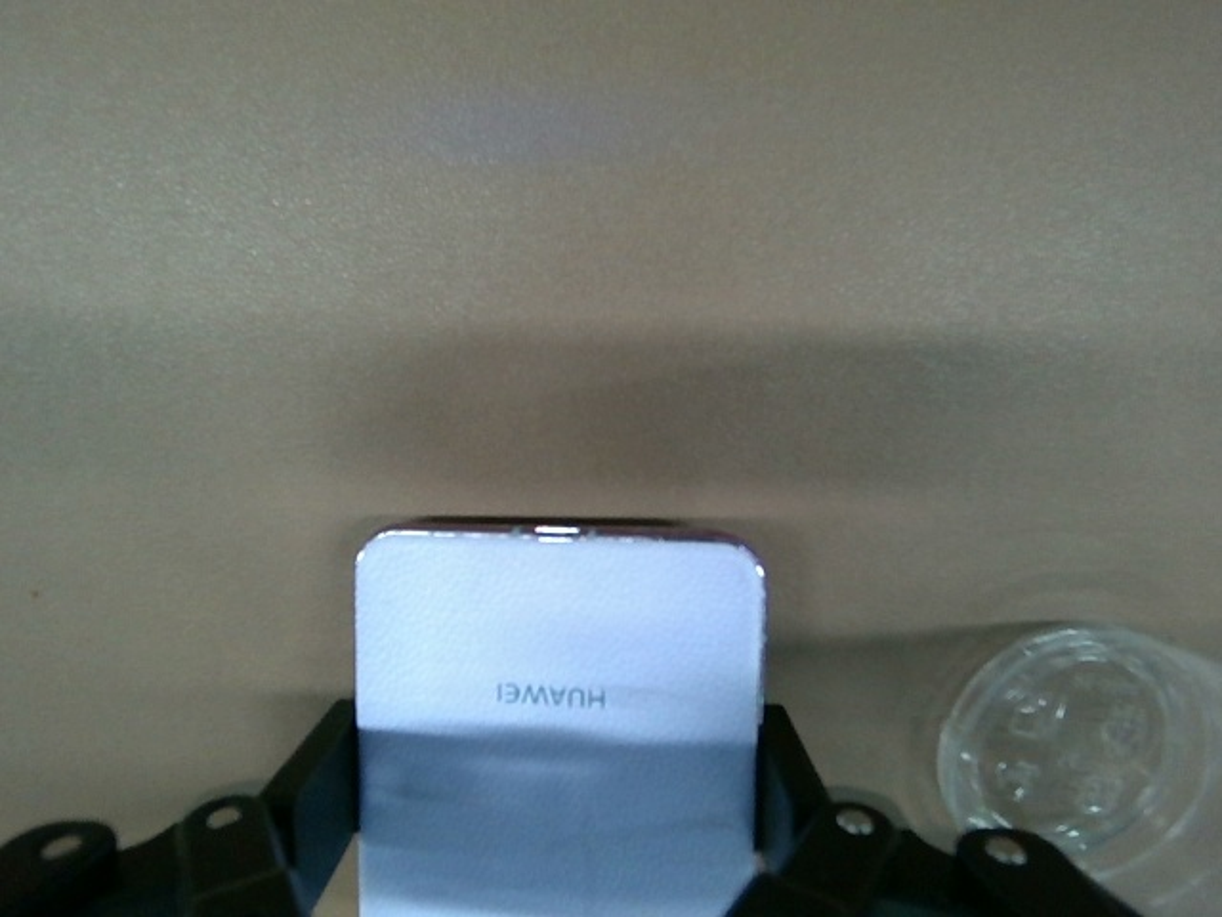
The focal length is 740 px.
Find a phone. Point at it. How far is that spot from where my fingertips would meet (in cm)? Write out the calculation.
Where the fingertips would meet: at (567, 730), depth ~ 16.4 cm
Phone: at (562, 682), depth ~ 13.2 cm
Forward = object depth - fingertip depth = 13.2 - 16.4 = -3.2 cm
Right of the fingertips ~ 0.1 cm
Down from the fingertips ~ -2.0 cm
Total distance = sqrt(forward**2 + right**2 + down**2) = sqrt((-3.2)**2 + 0.1**2 + (-2.0)**2) = 3.8 cm
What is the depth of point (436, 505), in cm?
14.8
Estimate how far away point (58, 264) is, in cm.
13.5
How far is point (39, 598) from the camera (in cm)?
14.6
